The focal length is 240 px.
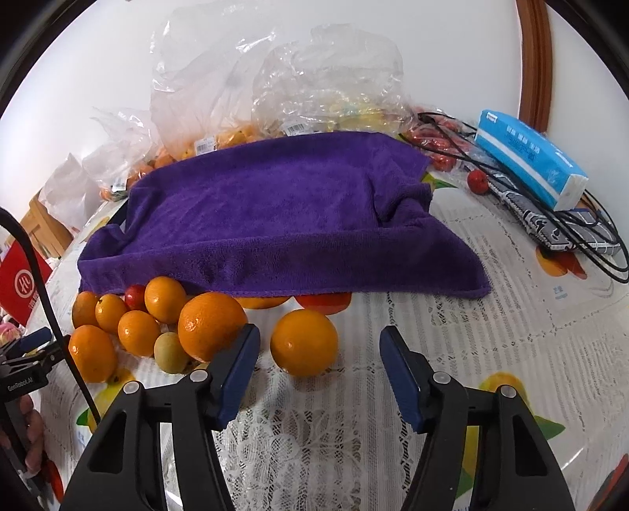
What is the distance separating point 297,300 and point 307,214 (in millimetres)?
86

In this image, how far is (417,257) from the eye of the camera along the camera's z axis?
0.135 metres

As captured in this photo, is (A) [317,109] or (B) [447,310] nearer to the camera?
(B) [447,310]

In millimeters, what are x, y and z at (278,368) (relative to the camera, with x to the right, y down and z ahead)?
(-23, 56, 125)

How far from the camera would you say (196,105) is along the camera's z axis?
263 mm

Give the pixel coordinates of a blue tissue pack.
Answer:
(530,161)

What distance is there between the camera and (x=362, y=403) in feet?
0.352

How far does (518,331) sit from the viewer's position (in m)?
0.114

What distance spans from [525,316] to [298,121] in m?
0.332

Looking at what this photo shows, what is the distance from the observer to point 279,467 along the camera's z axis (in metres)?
0.086

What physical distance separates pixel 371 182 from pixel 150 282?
206 millimetres

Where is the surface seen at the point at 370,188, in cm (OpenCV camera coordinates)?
(4.7, -7.2, 21.0)

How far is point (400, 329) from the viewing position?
133 mm

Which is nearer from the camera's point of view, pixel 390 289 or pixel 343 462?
pixel 343 462

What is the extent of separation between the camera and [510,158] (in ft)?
0.679

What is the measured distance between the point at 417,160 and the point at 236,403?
277mm

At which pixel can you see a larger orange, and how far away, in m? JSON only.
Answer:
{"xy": [210, 326], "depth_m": 0.108}

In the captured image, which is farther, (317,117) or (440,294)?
(317,117)

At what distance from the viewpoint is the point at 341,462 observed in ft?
0.286
